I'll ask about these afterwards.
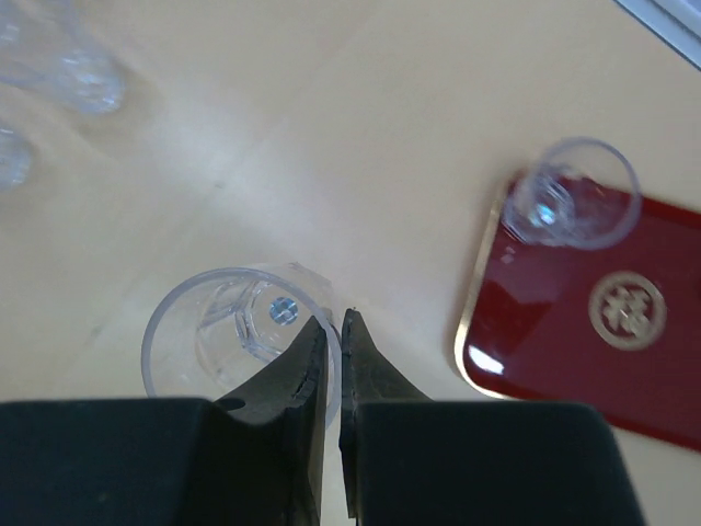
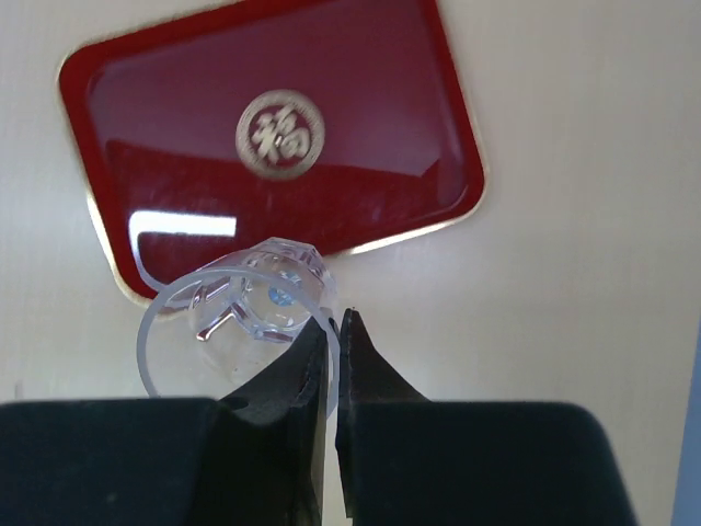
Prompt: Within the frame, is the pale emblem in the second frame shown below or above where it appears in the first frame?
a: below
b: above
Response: b

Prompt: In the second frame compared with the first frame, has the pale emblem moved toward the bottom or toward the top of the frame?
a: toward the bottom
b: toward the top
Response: b

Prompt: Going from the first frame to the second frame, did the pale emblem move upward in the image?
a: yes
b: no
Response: a

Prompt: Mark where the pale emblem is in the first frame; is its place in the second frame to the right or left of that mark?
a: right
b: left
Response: b

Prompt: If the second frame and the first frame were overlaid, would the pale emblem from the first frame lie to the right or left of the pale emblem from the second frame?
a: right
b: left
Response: a

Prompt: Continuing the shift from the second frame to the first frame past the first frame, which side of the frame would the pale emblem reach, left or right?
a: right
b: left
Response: a

